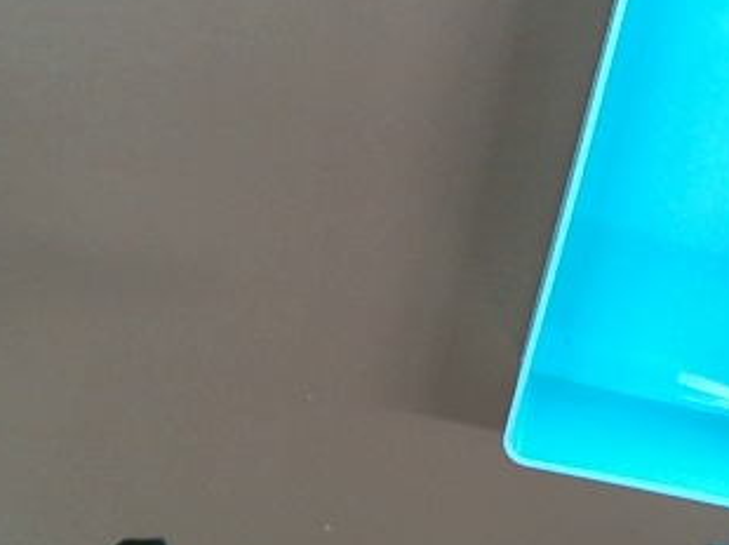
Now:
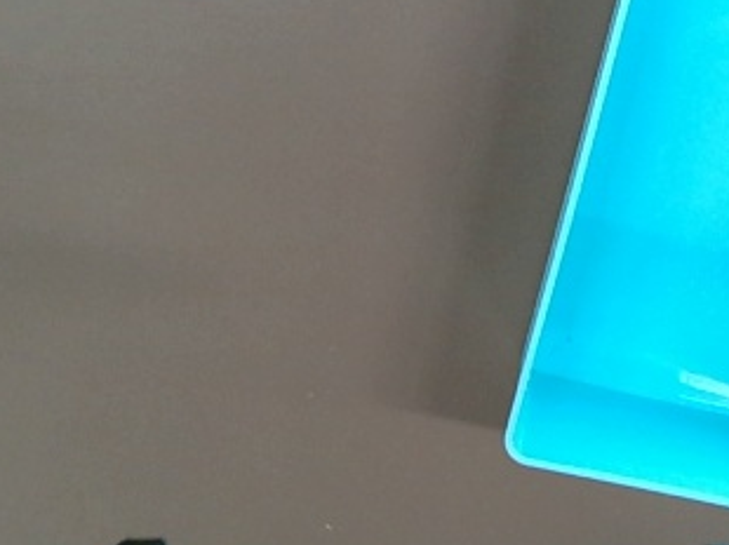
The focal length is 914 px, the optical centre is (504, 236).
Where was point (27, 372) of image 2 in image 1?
[26, 374]
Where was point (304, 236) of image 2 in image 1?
[303, 237]
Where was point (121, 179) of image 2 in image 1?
[120, 181]
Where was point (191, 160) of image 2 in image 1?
[190, 162]
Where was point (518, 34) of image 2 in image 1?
[516, 35]
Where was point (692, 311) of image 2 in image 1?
[690, 311]
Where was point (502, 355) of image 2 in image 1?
[500, 356]
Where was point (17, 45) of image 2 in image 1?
[17, 48]
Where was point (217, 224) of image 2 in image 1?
[216, 226]
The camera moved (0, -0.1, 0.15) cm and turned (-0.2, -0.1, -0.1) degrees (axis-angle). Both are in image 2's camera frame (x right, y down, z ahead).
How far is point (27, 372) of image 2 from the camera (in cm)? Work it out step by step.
In image 1: (26, 374)
Lens distortion: small
Without the rotation = (26, 374) rotated by (0.2, 0.1, 0.1) degrees = (28, 370)
Disparity in y = 370 - 372 = -2 px, too small to triangulate
Depth: about 58.5 cm
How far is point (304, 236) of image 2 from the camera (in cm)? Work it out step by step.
In image 1: (303, 237)
Lens distortion: small
Without the rotation = (303, 237) rotated by (0.2, 0.1, 0.1) degrees = (305, 233)
Disparity in y = 233 - 236 = -3 px, too small to triangulate
Depth: about 56.0 cm
